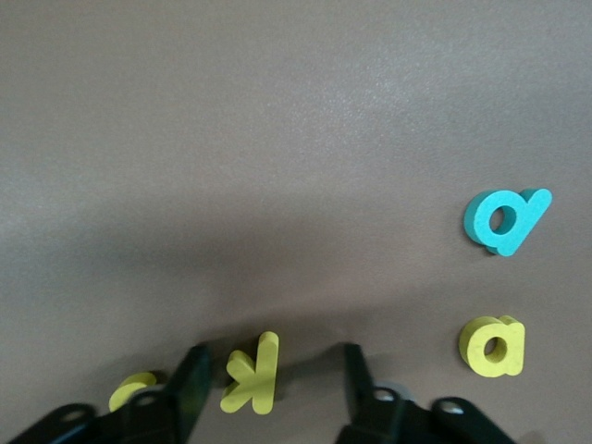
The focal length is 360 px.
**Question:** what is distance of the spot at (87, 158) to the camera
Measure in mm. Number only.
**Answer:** 138

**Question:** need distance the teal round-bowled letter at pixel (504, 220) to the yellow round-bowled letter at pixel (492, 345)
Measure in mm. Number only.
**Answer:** 56

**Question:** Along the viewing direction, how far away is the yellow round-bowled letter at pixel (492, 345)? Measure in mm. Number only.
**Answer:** 157

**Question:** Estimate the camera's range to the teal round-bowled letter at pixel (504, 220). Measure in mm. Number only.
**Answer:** 148

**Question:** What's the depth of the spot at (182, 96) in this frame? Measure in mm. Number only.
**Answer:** 137

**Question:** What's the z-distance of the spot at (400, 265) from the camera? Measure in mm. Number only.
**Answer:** 150

